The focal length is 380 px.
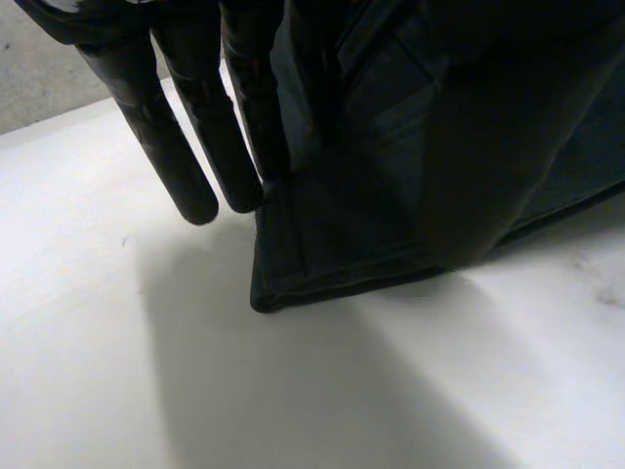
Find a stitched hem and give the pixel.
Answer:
(333, 278)

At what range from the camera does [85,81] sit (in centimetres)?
58.1

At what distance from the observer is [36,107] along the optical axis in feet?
1.86

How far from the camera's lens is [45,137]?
0.50 m
